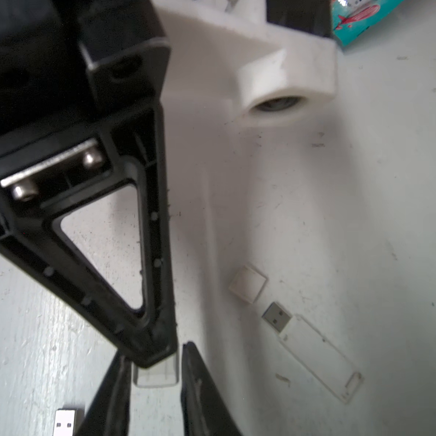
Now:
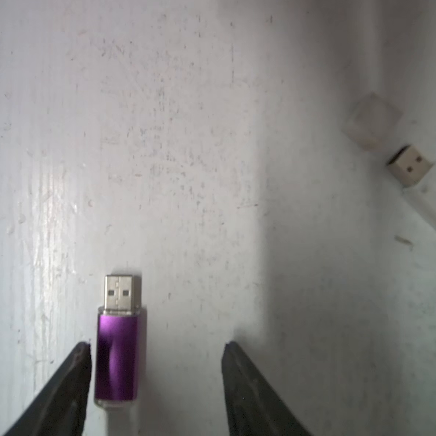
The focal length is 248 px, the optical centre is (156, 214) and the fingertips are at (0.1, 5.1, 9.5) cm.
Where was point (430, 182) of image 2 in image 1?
[289, 331]
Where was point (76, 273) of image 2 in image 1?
[38, 406]
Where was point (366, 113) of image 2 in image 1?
[240, 280]
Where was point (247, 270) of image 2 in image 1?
[163, 404]
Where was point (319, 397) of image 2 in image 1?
out of view
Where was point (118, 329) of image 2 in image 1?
out of view
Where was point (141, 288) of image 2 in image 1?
[82, 418]
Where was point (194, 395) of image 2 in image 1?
out of view
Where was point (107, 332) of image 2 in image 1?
out of view
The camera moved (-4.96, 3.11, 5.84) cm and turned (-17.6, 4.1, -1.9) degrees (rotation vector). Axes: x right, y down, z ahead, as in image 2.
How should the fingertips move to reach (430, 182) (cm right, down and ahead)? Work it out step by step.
In image 1: (289, 331)
Lens distortion: small
With the camera's turn undone = (289, 331) rotated by (17.6, -4.1, 1.9) degrees = (254, 249)
Disparity in x = 254 - 430 = -176 px
Pixels from centre = 254 - 156 = 98 px
Depth = (focal length * move right - pixels from centre * move ahead) / disparity = (248 * (-4.96) - 98 * 5.84) / (-176) = (-1230.08 - 572.32) / (-176) = -1802.4 / (-176) = 10.2 cm
Right of the camera = (x - centre x) * depth / focal length = (430 - 156) * 10.2 / 248 = 11.3 cm
Down from the camera = (y - centre y) * depth / focal length = (182 - 214) * 10.2 / 248 = -1.3 cm
Offset = (right, down, depth) - fingertips = (11.3, -1.3, 10.2) - (0.1, 5.1, 9.5) = (11.2, -6.4, 0.7) cm
Between the fingers? no
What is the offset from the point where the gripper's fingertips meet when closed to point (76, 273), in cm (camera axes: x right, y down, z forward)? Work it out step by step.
In image 1: (38, 406)
Lens distortion: small
With the camera's turn undone = (38, 406) rotated by (17.6, -4.1, 1.9) degrees = (32, 306)
Disparity in x = 32 - 76 = -44 px
Pixels from centre = 32 - 156 = -124 px
Depth = (focal length * move right - pixels from centre * move ahead) / disparity = (248 * (-4.96) - (-124) * 5.84) / (-44) = (-1230.08 - (-724.16)) / (-44) = -505.92 / (-44) = 11.5 cm
Right of the camera = (x - centre x) * depth / focal length = (76 - 156) * 11.5 / 248 = -3.7 cm
Down from the camera = (y - centre y) * depth / focal length = (273 - 214) * 11.5 / 248 = 2.7 cm
Offset = (right, down, depth) - fingertips = (-3.7, 2.7, 11.5) - (0.1, 5.1, 9.5) = (-3.8, -2.4, 2.0) cm
Between the fingers? no
